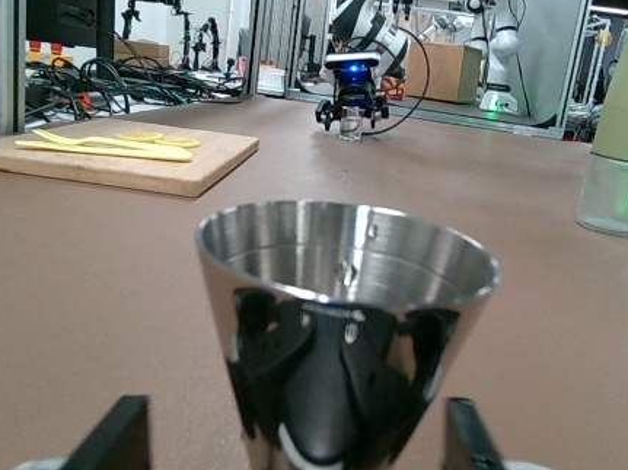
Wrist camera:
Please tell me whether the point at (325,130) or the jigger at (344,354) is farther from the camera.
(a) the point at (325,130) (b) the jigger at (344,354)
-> a
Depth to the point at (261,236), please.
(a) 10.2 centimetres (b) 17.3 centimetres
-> a
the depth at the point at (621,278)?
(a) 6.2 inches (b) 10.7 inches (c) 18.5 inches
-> c
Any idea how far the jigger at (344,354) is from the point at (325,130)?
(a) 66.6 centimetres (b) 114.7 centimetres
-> b
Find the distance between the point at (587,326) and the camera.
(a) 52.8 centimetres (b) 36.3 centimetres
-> b
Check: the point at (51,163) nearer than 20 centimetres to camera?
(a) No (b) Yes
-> a
